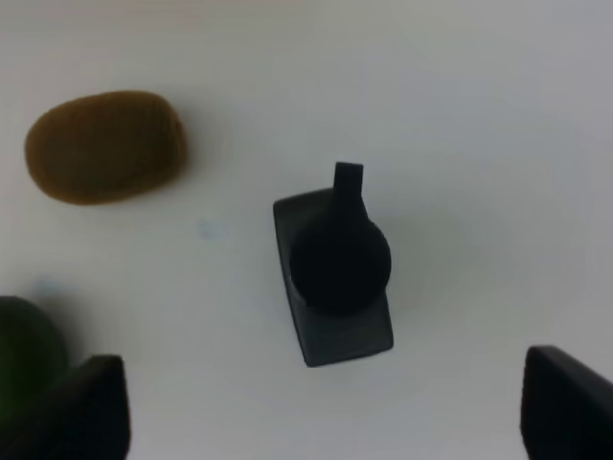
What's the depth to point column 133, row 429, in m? around 0.305 m
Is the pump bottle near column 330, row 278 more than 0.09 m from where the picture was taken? yes
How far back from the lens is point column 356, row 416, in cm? around 30.5 cm
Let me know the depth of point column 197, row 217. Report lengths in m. around 0.321 m
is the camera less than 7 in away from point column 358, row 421 no
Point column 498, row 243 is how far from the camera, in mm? around 321 mm
